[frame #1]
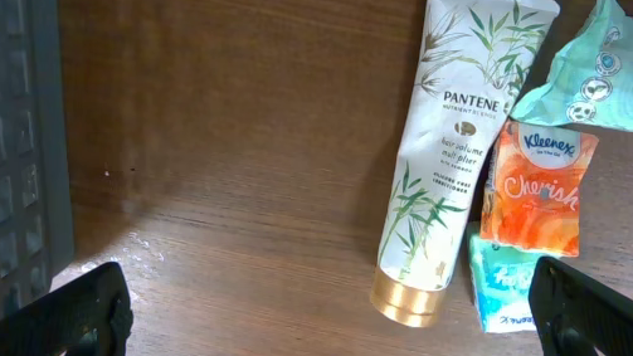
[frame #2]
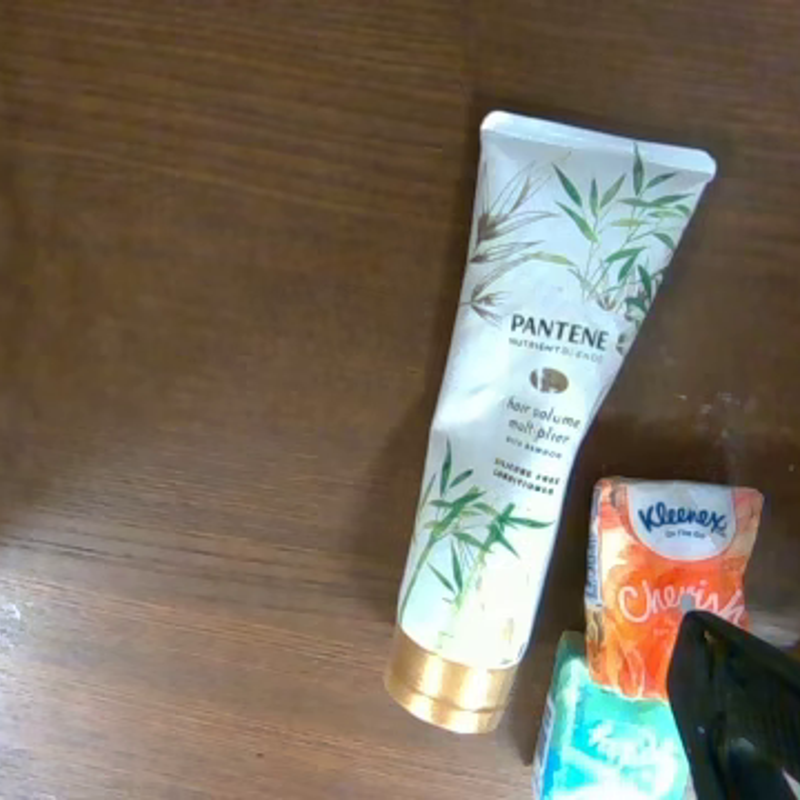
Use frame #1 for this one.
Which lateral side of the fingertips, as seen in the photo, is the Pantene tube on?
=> Right.
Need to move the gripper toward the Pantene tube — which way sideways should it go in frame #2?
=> Right.
